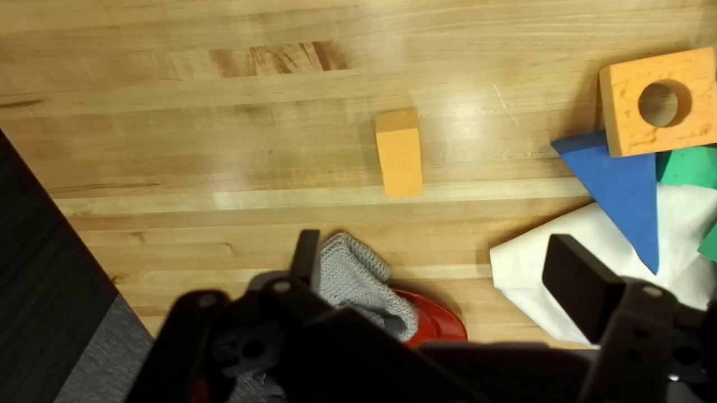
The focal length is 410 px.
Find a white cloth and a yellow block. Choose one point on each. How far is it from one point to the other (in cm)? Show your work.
White cloth: pixel (685, 276), depth: about 45.1 cm
Yellow block: pixel (680, 70), depth: about 32.1 cm
Offset in the image plane: about 21.3 cm
Depth offset = 45.1 - 32.1 = 13.0 cm
Distance = sqrt(offset in the image plane^2 + depth offset^2) = sqrt(21.3^2 + 13.0^2) = 25.0 cm
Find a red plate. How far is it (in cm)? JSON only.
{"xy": [441, 326], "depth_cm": 57.8}
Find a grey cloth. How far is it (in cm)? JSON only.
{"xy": [354, 270], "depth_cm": 46.9}
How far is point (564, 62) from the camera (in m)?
0.348
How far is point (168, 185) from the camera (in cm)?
45.0
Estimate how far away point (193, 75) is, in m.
0.370
